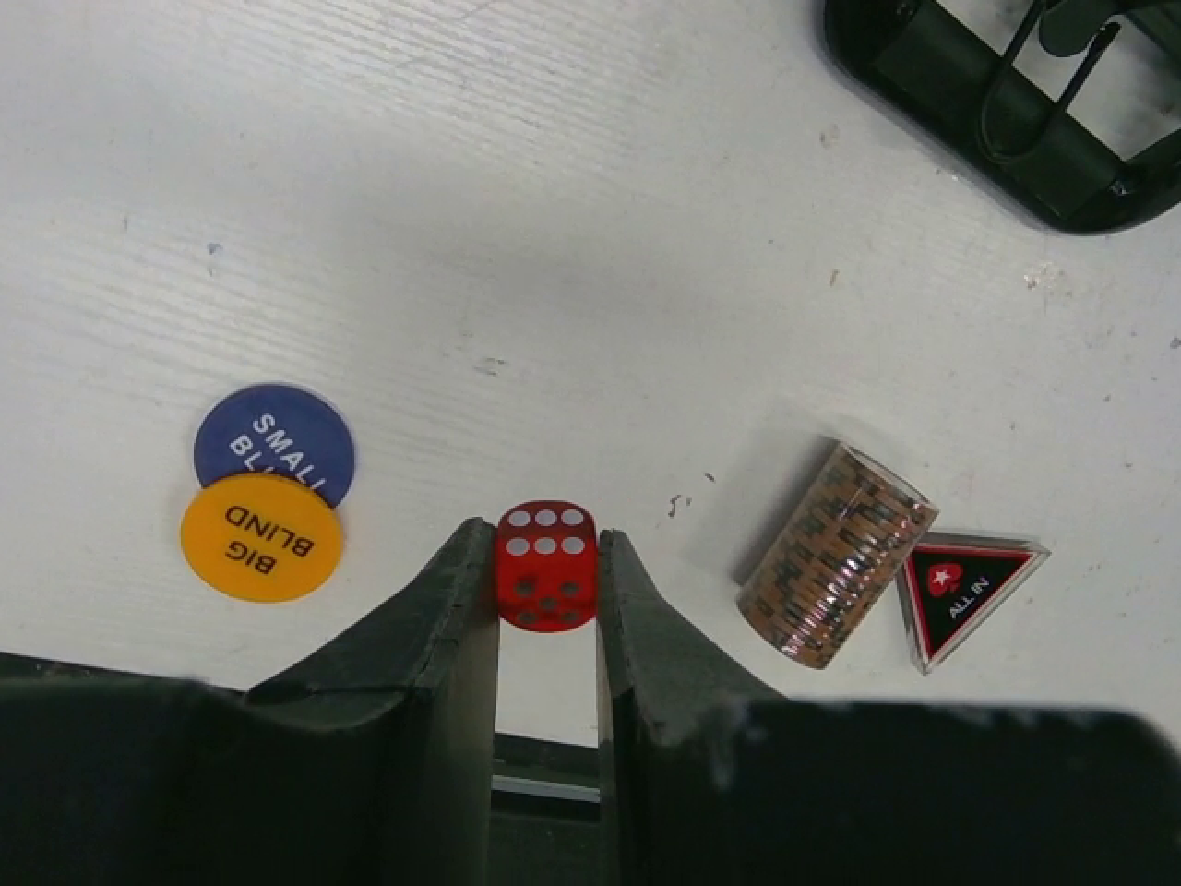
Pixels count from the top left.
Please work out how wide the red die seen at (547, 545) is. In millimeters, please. About 15 mm.
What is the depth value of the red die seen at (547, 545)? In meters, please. About 0.127 m.
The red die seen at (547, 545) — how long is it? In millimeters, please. About 22 mm.
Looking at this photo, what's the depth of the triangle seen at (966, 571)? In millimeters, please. About 311 mm.
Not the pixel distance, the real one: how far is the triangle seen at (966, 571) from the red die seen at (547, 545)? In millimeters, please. About 244 mm.
